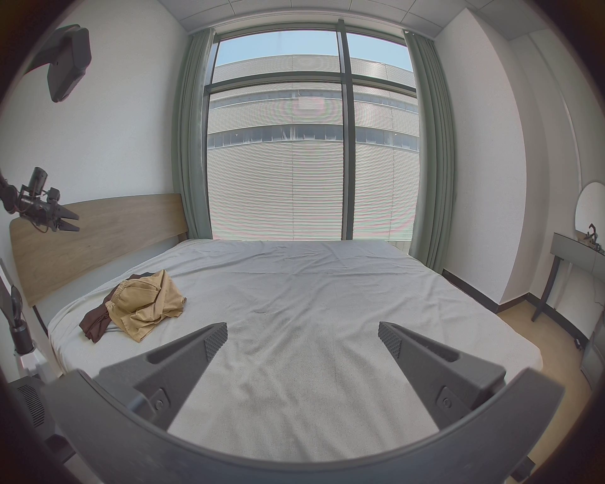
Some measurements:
From the camera's viewpoint, the farther of the surface at (222, 257) and the surface at (437, 204) is the surface at (437, 204).
From the lens, the surface at (294, 201) is about 1.5 meters away.
Comparing the surface at (376, 123) with the surface at (360, 313), the nearer to the camera is the surface at (360, 313).
The surface at (448, 201) and the surface at (376, 123) are 1.0 meters apart.
